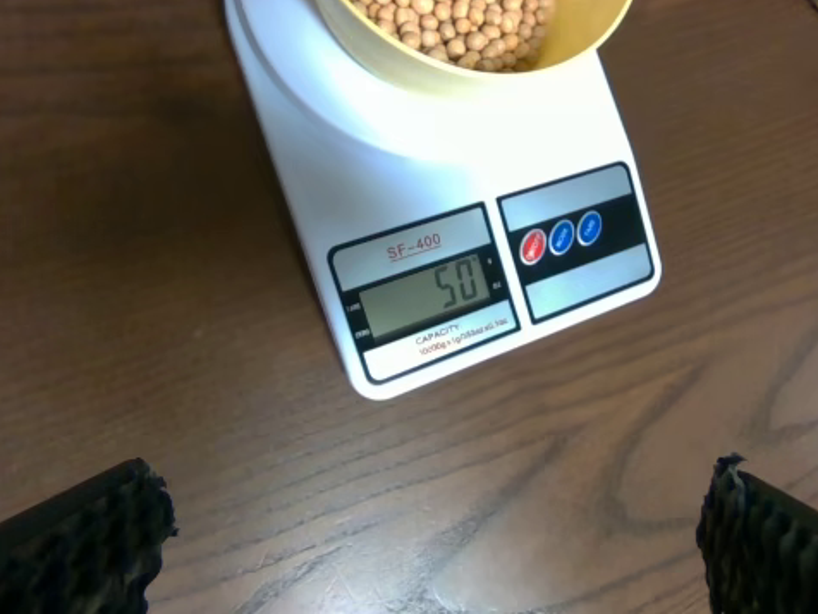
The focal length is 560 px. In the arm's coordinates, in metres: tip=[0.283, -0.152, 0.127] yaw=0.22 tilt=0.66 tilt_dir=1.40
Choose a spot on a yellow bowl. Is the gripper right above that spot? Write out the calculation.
Yellow bowl: at (368, 38)
Where the gripper would land: (337, 436)
Gap right in the picture ~ -0.005 m (measured in the arm's xy plane; from this camera angle, the point appears right of the landing spot)
Gap up in the picture ~ 0.122 m
Picture right, in the arm's axes = (cos(yaw), sin(yaw)) = (cos(0.22), sin(0.22)) = (0.976, 0.218)
Picture up, in the arm's axes = (-sin(yaw), cos(yaw)) = (-0.218, 0.976)
Move = gap right * picture right + gap up * picture up = -0.005 * (0.976, 0.218) + 0.122 * (-0.218, 0.976) = (-0.031, 0.118) m
New position = tip + move = (0.283, -0.152) + (-0.031, 0.118) = (0.252, -0.034) m
Length of the move = sqrt((-0.031)**2 + 0.118**2) = 0.122 m
Lined up (within 0.02 m)? 0.122 >= 0.02, so no
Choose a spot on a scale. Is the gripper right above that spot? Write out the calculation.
Scale: at (466, 200)
Where the gripper would land: (337, 436)
Gap right in the picture ~ 0.045 m
Gap up in the picture ~ 0.095 m
Picture right, in the arm's axes = (cos(yaw), sin(yaw)) = (cos(0.22), sin(0.22)) = (0.976, 0.218)
Picture up, in the arm's axes = (-sin(yaw), cos(yaw)) = (-0.218, 0.976)
Move = gap right * picture right + gap up * picture up = 0.045 * (0.976, 0.218) + 0.095 * (-0.218, 0.976) = (0.023, 0.103) m
New position = tip + move = (0.283, -0.152) + (0.023, 0.103) = (0.306, -0.049) m
Length of the move = sqrt(0.023**2 + 0.103**2) = 0.106 m
Lined up (within 0.02 m)? 0.106 >= 0.02, so no
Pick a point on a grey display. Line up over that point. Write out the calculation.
Grey display: at (440, 289)
Where the gripper would land: (337, 436)
Gap right in the picture ~ 0.036 m
Gap up in the picture ~ 0.059 m
Picture right, in the arm's axes = (cos(yaw), sin(yaw)) = (cos(0.22), sin(0.22)) = (0.976, 0.218)
Picture up, in the arm's axes = (-sin(yaw), cos(yaw)) = (-0.218, 0.976)
Move = gap right * picture right + gap up * picture up = 0.036 * (0.976, 0.218) + 0.059 * (-0.218, 0.976) = (0.022, 0.065) m
New position = tip + move = (0.283, -0.152) + (0.022, 0.065) = (0.305, -0.087) m
Length of the move = sqrt(0.022**2 + 0.065**2) = 0.069 m
Lined up to begin with (within 0.02 m)? 0.069 >= 0.02, so no
